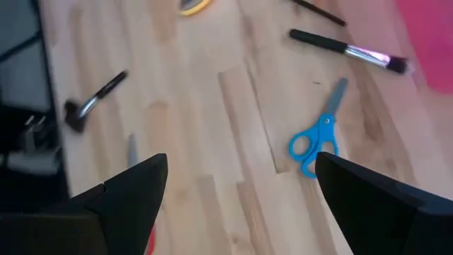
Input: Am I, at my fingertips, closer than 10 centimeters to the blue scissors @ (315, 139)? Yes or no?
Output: no
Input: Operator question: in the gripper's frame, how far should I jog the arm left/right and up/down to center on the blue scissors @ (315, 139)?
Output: right: 9.9 centimeters, down: 5.9 centimeters
